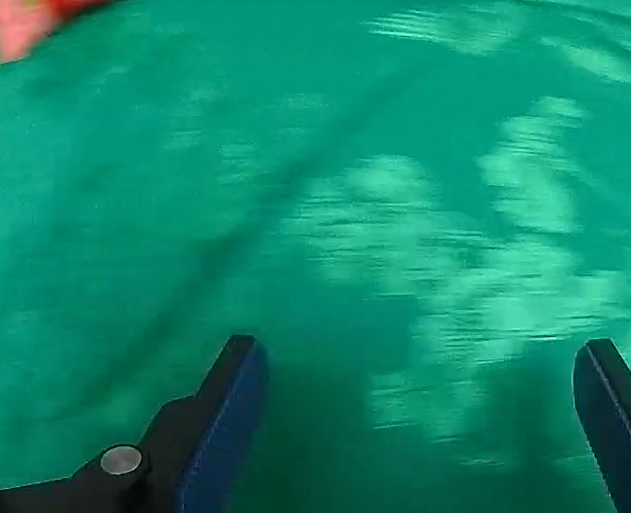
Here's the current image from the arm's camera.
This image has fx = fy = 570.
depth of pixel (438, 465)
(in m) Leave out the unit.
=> 0.13
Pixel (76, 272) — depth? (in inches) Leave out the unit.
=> 6
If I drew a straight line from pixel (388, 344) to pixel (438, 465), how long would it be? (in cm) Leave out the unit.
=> 3
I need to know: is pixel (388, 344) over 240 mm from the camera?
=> No
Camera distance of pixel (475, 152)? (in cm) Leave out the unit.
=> 17
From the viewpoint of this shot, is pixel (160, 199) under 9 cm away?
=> No
